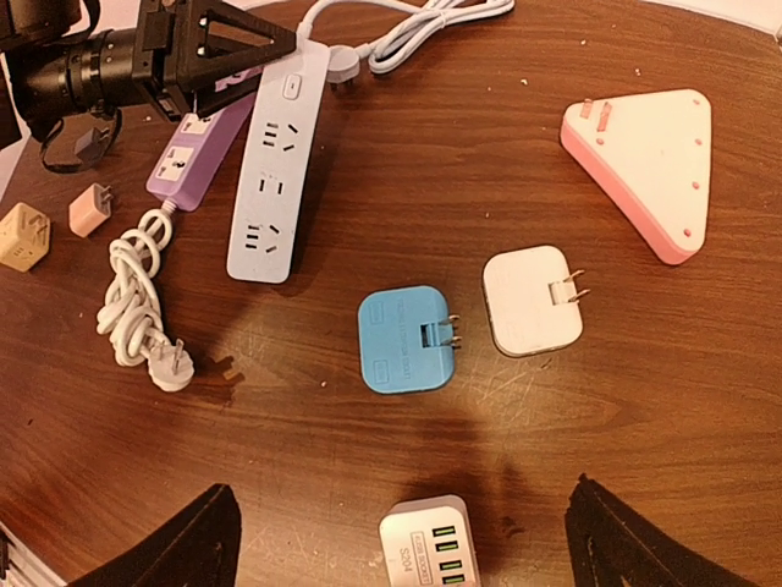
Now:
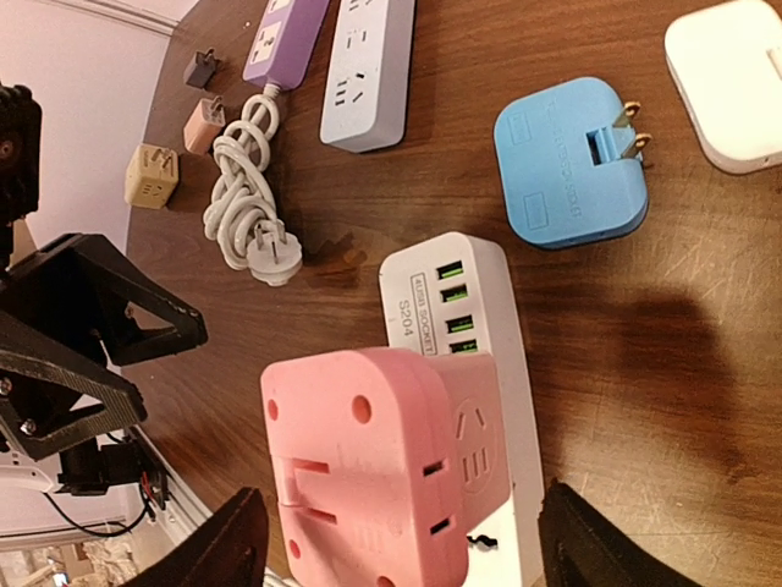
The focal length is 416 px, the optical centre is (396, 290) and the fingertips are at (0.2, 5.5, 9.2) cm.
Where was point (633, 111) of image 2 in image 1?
[453, 319]
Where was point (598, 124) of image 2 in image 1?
[429, 320]
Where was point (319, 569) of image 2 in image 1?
out of view
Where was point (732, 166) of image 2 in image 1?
[511, 353]
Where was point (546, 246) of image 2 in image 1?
[384, 393]
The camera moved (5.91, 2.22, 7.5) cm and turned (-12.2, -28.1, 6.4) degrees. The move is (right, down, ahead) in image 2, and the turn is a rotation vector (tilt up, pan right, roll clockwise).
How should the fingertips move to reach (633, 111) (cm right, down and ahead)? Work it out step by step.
Same point in image 1: (453, 319)
Lens distortion: too large to triangulate
Estimated depth ≈ 12.7 cm
Right of the camera ≈ 8.8 cm
Down from the camera ≈ -6.6 cm
From the fingertips = (right, down, depth) − fingertips = (8.8, -6.6, 12.7) − (0.2, 5.5, 9.2) = (8.6, -12.1, 3.5) cm
Between the fingers? no
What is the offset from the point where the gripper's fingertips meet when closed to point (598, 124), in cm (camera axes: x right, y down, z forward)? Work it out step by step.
Same point in image 1: (429, 320)
Lens distortion: too large to triangulate
Estimated depth ≈ 13.8 cm
Right of the camera ≈ 7.7 cm
Down from the camera ≈ -6.4 cm
From the fingertips = (right, down, depth) − fingertips = (7.7, -6.4, 13.8) − (0.2, 5.5, 9.2) = (7.5, -11.9, 4.6) cm
Between the fingers? no
